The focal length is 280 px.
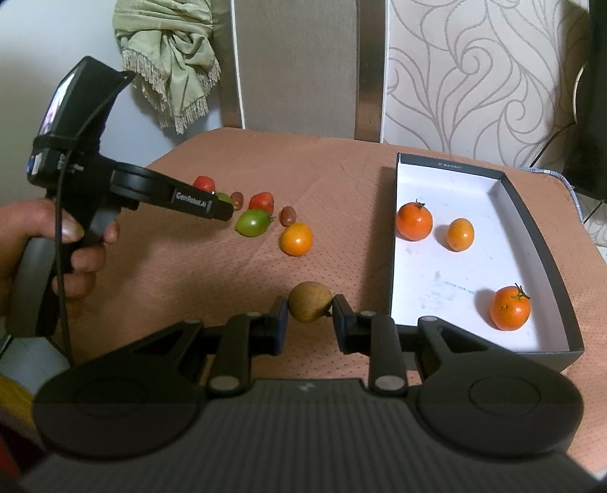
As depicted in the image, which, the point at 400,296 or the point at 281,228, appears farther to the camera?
the point at 281,228

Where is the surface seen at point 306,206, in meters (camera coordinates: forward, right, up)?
(0.349, -0.002, 0.034)

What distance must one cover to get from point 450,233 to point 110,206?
0.996 ft

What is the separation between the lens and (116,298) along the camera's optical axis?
0.23 m

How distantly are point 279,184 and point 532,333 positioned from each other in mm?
360

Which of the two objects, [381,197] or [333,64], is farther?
[333,64]

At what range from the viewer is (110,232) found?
16.5 centimetres

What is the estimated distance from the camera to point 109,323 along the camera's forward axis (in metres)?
0.20

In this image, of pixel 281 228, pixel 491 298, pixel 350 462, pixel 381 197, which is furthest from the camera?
pixel 381 197

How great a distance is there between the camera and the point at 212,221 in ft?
1.07

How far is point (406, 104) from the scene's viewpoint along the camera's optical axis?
0.56 meters

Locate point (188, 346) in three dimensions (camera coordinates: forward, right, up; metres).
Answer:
(0.069, -0.033, -0.032)

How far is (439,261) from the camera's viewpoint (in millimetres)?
263

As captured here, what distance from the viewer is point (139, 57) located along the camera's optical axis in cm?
40.3

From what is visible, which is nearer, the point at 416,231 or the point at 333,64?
the point at 416,231

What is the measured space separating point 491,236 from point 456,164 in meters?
0.12

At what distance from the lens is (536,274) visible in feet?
0.72

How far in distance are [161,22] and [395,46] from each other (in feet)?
1.63

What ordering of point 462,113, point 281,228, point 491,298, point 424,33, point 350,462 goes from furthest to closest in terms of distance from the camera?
point 462,113 > point 424,33 > point 281,228 > point 491,298 > point 350,462

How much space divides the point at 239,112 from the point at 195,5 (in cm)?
29.4

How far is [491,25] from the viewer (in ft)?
1.21

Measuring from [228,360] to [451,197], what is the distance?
37.6 centimetres

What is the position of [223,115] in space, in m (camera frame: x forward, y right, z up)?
(0.645, -0.213, 0.297)
